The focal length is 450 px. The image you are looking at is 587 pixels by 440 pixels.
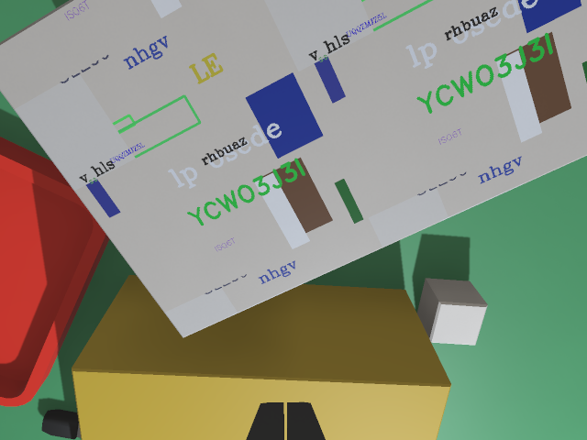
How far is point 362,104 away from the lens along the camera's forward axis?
14.8 cm

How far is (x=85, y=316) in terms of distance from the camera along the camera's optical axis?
26.6 cm

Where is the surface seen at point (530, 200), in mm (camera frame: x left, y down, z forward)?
(-129, -11, 245)

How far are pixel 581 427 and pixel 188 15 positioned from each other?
355 mm

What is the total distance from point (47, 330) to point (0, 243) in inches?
2.29

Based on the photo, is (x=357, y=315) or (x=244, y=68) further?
(x=357, y=315)

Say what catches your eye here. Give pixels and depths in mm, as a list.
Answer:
- box (292,126): 150 mm
- plug (61,423): 284 mm
- block (451,311): 240 mm

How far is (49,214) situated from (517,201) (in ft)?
0.819

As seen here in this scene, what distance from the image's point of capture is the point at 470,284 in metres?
0.259

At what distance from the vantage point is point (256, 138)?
0.151m

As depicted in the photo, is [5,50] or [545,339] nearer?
[5,50]

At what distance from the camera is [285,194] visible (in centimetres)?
15.9

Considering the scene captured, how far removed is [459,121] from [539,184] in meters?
0.120

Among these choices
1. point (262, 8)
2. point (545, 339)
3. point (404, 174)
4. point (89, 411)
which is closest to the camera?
point (262, 8)

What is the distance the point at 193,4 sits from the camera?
0.135 metres

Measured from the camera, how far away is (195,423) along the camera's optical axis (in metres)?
0.197

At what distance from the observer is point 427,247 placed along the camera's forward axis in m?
0.255

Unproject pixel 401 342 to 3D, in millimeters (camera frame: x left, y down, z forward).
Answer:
(-52, 59, 217)
